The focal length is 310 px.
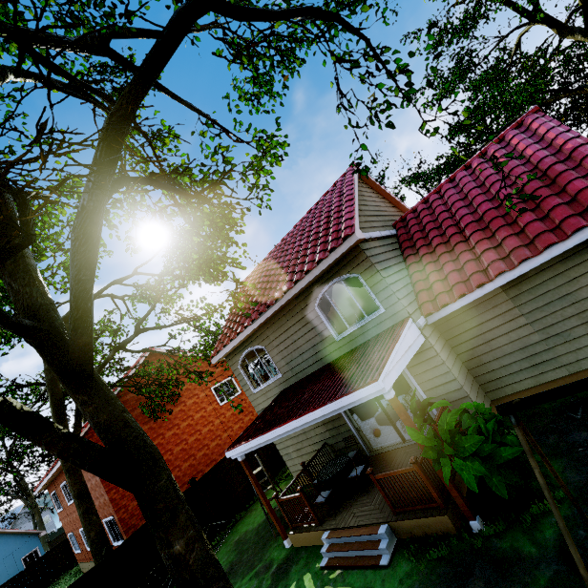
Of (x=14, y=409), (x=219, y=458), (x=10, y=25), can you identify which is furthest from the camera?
(x=219, y=458)

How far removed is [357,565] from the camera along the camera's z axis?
21.3 feet

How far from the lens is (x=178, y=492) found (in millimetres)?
3275

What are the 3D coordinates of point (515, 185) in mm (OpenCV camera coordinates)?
(6079, -2965, 8308)

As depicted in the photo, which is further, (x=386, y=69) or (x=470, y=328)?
(x=470, y=328)

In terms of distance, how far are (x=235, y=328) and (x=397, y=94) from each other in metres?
10.2

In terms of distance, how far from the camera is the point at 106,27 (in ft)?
6.98

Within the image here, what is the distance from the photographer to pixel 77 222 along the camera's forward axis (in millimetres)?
2940

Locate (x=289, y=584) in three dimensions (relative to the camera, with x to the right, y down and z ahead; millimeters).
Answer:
(-97, 6895, 7268)

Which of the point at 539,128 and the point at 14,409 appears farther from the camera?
the point at 539,128

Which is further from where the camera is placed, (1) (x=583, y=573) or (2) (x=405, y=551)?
(2) (x=405, y=551)

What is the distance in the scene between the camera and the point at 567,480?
5329mm

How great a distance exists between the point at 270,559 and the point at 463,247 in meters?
10.5

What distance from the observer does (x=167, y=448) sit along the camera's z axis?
1752 centimetres

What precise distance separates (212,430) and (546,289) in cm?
1891

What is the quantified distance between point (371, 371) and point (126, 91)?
235 inches

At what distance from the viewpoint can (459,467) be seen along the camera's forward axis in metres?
4.91

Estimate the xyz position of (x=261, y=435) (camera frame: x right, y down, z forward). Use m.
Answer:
(-0.87, 3.76, 8.11)

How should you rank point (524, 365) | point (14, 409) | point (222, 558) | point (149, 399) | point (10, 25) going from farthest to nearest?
1. point (149, 399)
2. point (222, 558)
3. point (524, 365)
4. point (10, 25)
5. point (14, 409)

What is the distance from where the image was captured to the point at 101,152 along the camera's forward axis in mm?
2807

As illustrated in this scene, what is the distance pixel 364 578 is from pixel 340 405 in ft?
11.0

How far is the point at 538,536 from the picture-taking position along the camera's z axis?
4.74 meters

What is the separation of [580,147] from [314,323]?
8.21 metres
